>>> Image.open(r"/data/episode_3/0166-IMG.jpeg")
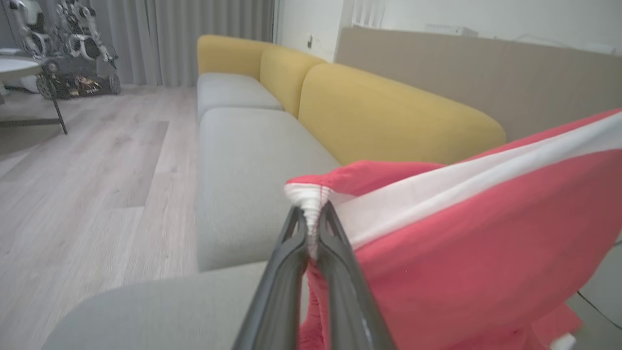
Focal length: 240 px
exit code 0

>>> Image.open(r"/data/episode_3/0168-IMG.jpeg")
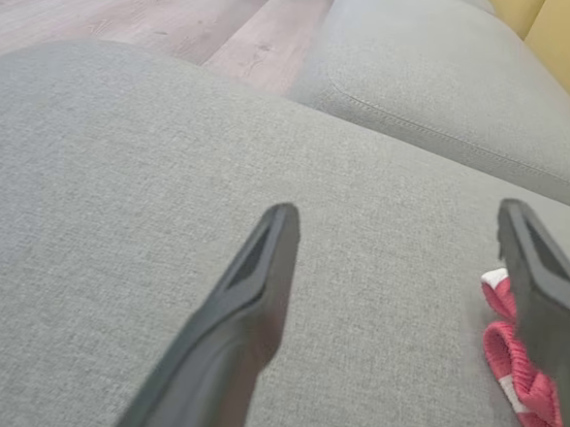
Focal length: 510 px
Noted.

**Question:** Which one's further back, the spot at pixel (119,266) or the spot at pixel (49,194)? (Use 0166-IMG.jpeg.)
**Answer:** My answer is the spot at pixel (49,194).

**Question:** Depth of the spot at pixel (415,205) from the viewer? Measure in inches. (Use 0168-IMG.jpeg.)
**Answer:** It's roughly 15 inches from the lens.

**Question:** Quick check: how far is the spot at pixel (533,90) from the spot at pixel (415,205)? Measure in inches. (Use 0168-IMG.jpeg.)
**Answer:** Straight line: 24 inches.

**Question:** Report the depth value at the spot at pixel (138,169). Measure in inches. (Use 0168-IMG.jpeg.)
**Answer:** Around 13 inches.

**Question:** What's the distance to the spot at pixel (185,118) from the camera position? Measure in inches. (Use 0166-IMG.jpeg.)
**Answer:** Maybe 84 inches.

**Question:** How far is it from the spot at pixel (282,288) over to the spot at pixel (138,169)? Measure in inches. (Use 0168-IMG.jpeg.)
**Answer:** 10 inches

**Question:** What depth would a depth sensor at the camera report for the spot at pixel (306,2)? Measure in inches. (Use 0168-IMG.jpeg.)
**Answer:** It's roughly 86 inches from the lens.

